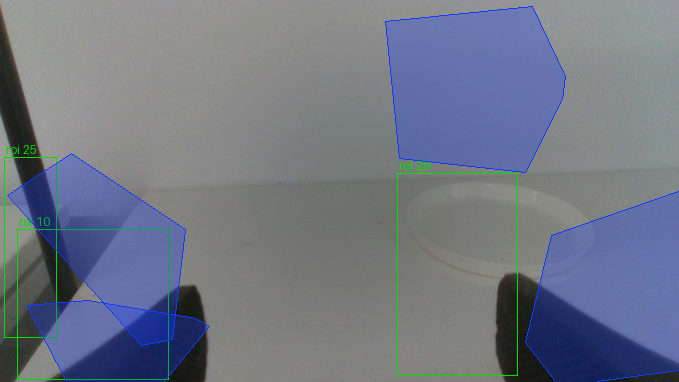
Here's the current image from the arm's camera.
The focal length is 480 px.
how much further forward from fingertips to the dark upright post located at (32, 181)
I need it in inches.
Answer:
Approximately 11.0 inches.
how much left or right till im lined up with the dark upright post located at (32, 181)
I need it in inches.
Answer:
Left 10.3 inches.
